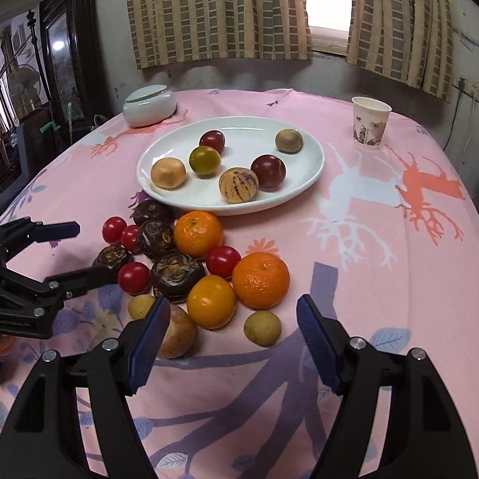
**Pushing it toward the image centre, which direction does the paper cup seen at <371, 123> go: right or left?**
left

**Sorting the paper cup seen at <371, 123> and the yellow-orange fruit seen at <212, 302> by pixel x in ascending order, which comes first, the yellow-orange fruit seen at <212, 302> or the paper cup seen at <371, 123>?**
the yellow-orange fruit

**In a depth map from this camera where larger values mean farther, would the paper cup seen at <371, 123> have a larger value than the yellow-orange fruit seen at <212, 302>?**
yes

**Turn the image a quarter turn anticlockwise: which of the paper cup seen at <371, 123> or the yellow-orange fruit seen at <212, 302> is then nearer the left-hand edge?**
the paper cup

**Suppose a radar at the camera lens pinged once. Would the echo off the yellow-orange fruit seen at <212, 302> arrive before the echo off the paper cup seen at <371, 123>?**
yes

